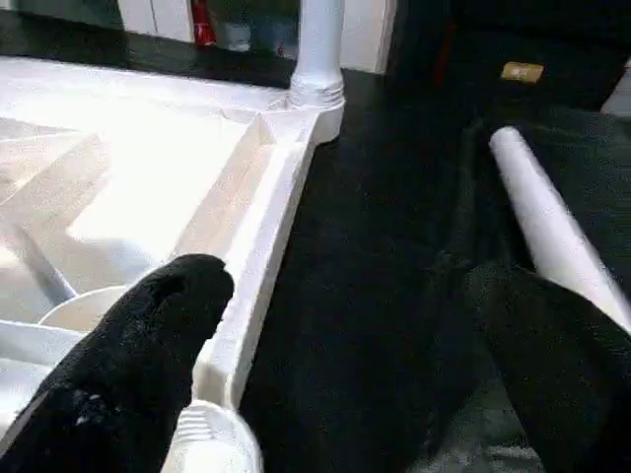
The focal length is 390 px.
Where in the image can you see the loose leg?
(547, 232)

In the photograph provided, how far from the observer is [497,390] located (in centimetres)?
21.4
